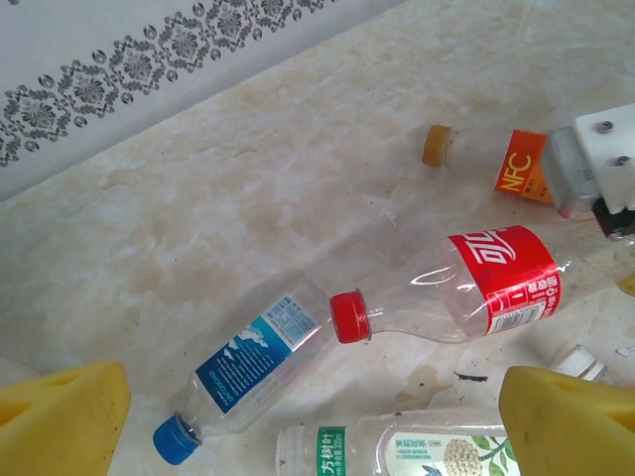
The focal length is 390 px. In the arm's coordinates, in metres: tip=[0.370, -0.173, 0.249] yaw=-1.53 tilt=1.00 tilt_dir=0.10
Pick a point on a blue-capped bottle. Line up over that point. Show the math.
Blue-capped bottle: at (253, 362)
Spot straight below the gripper: (341, 442)
Error right in the picture ≈ -0.060 m
Error up in the picture ≈ 0.050 m
Picture right, in the arm's axes = (cos(yaw), sin(yaw)) = (cos(-1.53), sin(-1.53)) = (0.041, -0.999)
Picture up, in the arm's axes = (-sin(yaw), cos(yaw)) = (0.999, 0.041)
Move = error right · picture right + error up · picture up = -0.060 · (0.041, -0.999) + 0.050 · (0.999, 0.041) = (0.047, 0.062) m
Target = tip + move = (0.370, -0.173) + (0.047, 0.062) = (0.417, -0.111) m
Distance to move = √(0.047² + 0.062²) = 0.078 m
Lined up to begin with (within 0.02 m)? 0.078 ≥ 0.02, so no
